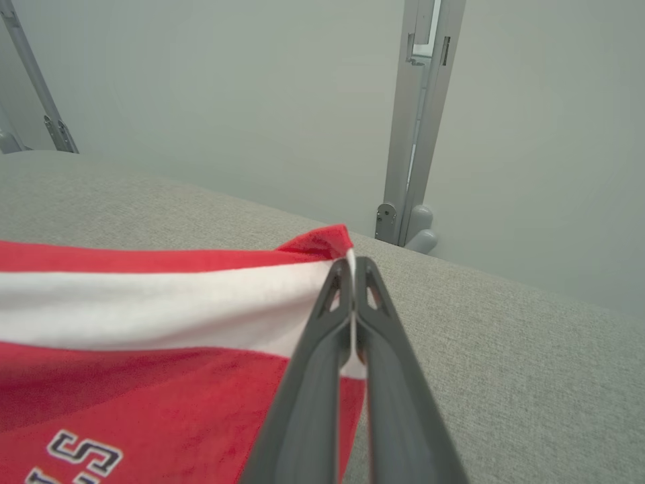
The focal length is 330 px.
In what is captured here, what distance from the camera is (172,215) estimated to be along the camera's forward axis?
0.326 metres

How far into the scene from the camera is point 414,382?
0.208 feet

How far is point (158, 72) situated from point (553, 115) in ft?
2.189

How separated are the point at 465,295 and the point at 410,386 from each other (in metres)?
0.201

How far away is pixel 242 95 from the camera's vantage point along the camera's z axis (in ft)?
1.893

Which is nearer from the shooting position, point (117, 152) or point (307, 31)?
point (307, 31)

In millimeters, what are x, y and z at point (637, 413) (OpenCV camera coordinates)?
(174, 95, 168)

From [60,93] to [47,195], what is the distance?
0.657 meters

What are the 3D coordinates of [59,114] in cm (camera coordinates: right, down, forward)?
(-67.2, -32.6, 86.2)

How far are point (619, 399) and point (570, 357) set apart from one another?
3.2 cm

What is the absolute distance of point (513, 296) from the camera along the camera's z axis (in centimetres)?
24.1

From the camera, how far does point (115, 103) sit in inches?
29.16

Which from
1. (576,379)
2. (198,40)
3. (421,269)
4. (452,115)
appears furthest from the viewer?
(198,40)

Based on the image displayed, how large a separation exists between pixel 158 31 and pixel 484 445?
73.9 centimetres

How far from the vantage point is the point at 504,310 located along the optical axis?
228 mm

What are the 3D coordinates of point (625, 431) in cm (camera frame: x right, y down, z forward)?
(16.0, 10.0, 16.1)

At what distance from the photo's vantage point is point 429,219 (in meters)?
0.532

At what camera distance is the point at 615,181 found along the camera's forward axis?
1.283 ft

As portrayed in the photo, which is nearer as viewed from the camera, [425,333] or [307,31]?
[425,333]

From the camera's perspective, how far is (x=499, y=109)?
1.363ft

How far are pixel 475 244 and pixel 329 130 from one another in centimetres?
29.9

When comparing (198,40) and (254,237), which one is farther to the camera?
(198,40)

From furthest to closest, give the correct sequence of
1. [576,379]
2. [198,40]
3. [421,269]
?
[198,40] → [421,269] → [576,379]
